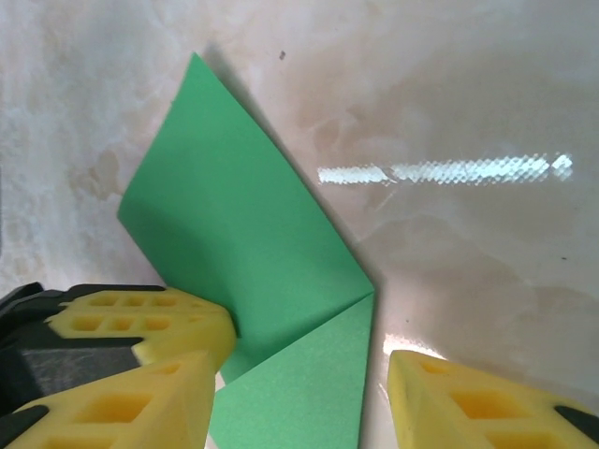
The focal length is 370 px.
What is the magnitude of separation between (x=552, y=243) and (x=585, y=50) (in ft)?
0.12

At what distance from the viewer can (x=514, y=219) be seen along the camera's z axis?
0.265 feet

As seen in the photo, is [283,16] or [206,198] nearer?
[283,16]

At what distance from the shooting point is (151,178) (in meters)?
0.17

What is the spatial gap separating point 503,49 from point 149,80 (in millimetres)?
140

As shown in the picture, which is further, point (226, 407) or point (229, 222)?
point (226, 407)

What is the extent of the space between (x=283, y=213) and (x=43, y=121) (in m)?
0.22

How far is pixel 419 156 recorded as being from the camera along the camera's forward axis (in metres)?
0.09

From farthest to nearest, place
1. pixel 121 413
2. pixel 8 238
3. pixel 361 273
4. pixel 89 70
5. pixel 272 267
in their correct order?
pixel 8 238 > pixel 89 70 > pixel 272 267 > pixel 361 273 > pixel 121 413

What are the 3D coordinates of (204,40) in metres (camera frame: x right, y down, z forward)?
(-0.035, -0.068, 0.133)

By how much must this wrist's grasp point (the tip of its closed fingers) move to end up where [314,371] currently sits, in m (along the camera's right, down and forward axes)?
(0.005, 0.014, 0.032)

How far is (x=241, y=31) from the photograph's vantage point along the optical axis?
0.398 feet

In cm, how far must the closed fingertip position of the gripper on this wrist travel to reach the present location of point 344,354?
2.8

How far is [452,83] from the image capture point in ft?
0.28

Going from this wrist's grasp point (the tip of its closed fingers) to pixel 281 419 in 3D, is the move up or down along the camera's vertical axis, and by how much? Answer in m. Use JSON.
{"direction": "down", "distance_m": 0.038}

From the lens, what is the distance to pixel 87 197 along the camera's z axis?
8.95 inches

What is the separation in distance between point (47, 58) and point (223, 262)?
19.1 cm

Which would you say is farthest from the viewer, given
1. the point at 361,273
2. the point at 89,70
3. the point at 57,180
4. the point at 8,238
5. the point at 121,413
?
the point at 8,238

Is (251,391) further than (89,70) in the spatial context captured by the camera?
No

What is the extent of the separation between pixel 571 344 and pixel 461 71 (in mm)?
64

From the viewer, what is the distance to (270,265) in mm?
132

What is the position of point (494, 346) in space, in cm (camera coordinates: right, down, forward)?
(4.7, 2.9, 8.8)

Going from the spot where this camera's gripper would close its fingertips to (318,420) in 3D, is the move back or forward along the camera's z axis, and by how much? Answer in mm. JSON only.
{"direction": "forward", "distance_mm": 36}

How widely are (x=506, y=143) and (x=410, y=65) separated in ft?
0.10

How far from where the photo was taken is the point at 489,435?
57mm

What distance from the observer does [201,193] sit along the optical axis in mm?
149

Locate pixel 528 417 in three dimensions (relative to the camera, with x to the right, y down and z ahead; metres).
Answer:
(0.038, 0.031, 0.060)
